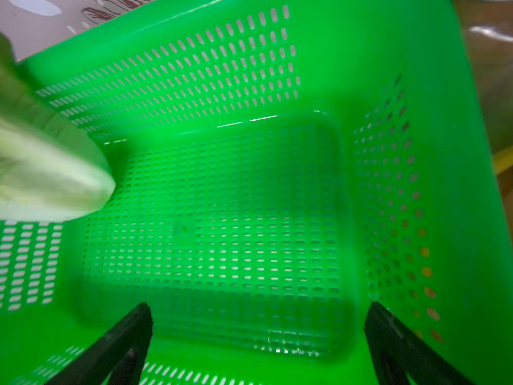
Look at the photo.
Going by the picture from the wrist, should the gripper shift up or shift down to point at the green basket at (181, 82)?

up

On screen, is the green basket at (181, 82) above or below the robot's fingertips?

above

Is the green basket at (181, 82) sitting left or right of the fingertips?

left

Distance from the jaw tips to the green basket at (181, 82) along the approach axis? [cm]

13

